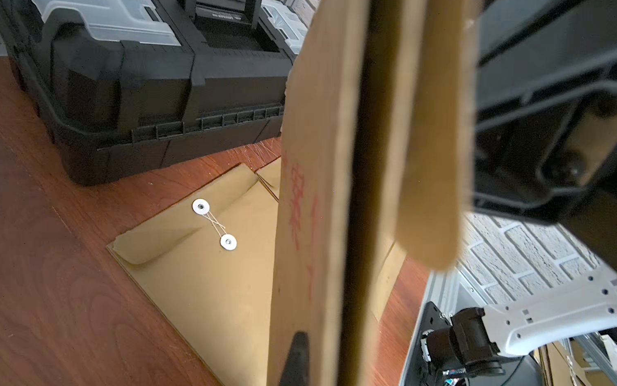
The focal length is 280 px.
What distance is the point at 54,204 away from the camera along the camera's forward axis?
1.029 feet

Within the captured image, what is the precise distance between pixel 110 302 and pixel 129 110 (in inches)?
7.47

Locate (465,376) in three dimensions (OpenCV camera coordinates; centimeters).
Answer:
(26.1, 28.5, 46.6)

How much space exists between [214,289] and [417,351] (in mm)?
384

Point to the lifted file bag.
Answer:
(316,185)

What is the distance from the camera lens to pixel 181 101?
1.014ft

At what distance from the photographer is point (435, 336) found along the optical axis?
0.50 m

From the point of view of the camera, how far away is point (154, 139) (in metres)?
0.32

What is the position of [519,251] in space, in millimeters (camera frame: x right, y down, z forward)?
(516, 133, 672)

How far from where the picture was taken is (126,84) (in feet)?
0.81

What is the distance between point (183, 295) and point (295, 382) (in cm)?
31.5

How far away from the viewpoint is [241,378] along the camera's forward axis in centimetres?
33.2

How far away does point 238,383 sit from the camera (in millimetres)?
328

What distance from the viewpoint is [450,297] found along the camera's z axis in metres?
0.66

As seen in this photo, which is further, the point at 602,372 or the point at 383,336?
the point at 602,372

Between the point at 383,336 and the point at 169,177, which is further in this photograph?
the point at 383,336

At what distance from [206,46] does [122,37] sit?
0.08 m

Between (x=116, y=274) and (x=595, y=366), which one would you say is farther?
(x=595, y=366)
